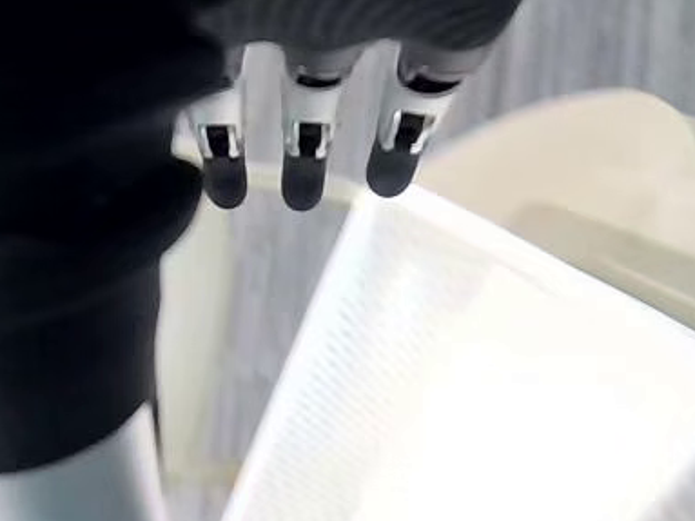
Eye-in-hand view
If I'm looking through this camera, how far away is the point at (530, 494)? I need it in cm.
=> 37.8 cm
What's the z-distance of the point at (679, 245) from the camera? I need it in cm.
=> 32.7 cm
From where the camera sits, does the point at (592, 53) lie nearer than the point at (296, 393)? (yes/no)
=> no
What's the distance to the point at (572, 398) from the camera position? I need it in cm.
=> 35.3 cm
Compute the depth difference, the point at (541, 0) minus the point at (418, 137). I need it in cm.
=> 89.6 cm
